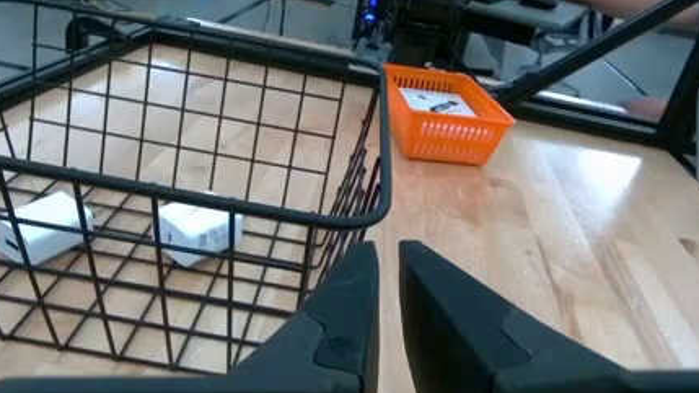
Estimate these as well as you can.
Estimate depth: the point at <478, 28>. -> Around 118.0 centimetres.
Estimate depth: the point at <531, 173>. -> Around 55.7 centimetres.
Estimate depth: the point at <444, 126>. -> Around 51.1 centimetres.
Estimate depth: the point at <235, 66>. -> Around 68.8 centimetres.
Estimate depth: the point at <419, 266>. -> Around 9.2 centimetres.
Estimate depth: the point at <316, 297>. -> Around 8.0 centimetres.
